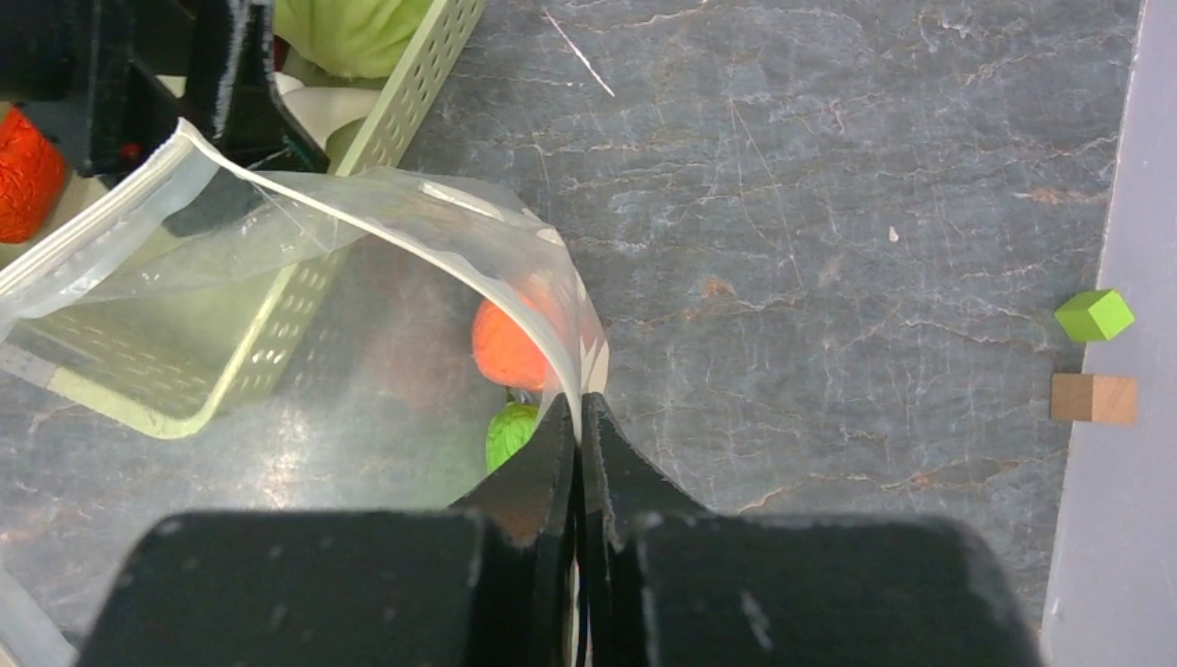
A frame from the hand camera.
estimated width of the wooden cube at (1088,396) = 2.8 centimetres
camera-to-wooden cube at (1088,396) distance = 36.8 centimetres
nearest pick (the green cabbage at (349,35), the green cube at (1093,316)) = the green cabbage
